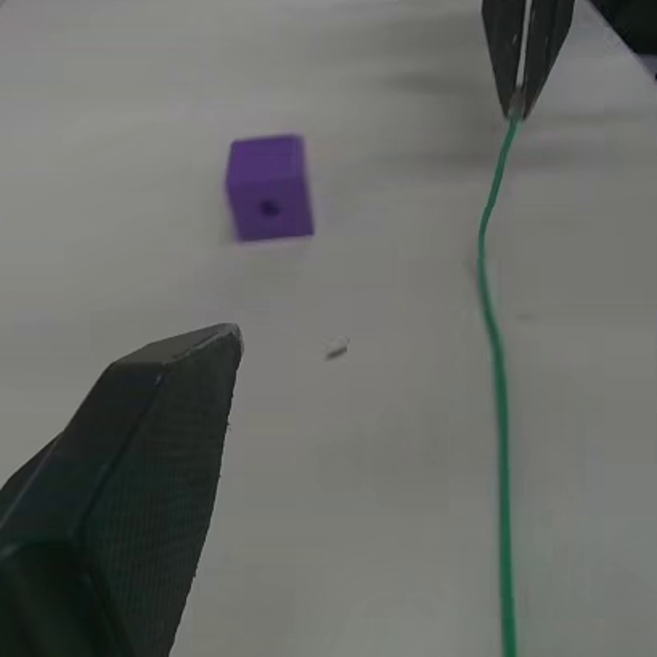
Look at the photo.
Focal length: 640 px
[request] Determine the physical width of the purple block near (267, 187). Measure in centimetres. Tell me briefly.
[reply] Something like 3.1 cm.
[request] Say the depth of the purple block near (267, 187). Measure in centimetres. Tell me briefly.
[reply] 24.3 cm or so.
